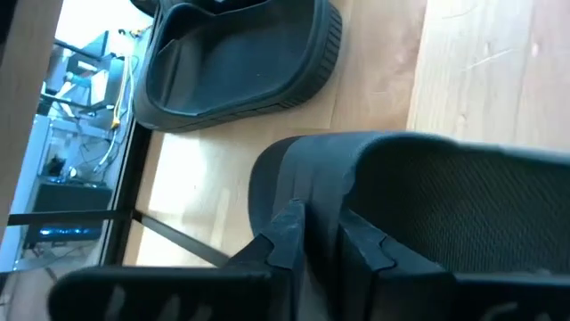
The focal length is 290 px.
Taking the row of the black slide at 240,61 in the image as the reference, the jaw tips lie below it.
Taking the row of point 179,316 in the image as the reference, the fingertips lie above it.
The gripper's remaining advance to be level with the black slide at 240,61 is 13cm.
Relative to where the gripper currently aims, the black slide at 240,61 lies 5cm left and 5cm up.
